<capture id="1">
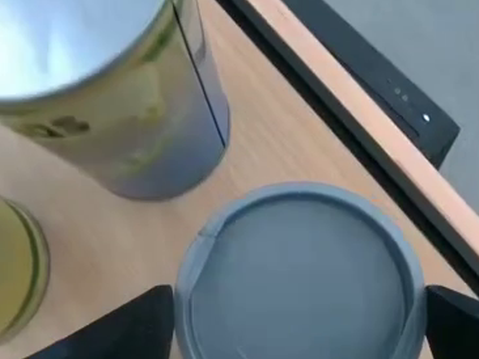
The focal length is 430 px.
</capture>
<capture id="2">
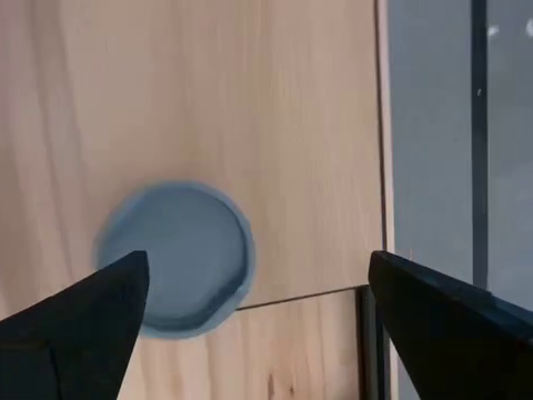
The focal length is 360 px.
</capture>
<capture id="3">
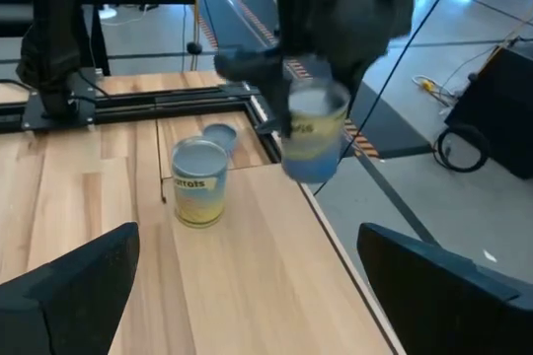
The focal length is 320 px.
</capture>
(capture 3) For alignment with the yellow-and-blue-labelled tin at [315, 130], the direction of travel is right.
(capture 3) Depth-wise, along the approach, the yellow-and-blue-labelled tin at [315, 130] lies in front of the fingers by 0.233 metres.
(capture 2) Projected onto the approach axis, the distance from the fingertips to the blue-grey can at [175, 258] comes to 0.033 metres.
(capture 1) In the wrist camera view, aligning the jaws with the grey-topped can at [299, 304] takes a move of 0.002 metres to the left and 0.002 metres down.
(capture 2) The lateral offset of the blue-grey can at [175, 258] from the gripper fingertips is 0.033 metres to the left.
